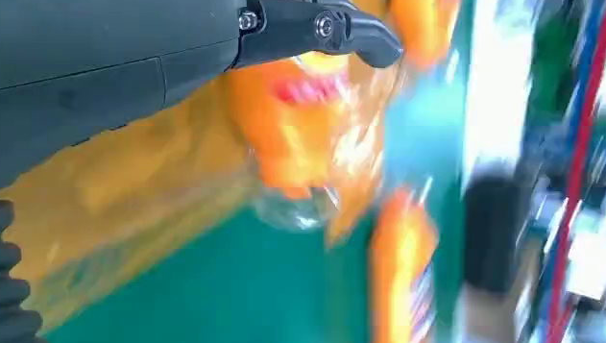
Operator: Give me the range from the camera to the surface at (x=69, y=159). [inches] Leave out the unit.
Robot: 8.6
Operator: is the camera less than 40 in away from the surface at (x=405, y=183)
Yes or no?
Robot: Yes.
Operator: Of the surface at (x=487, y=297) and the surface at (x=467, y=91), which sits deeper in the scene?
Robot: surface at (x=487, y=297)
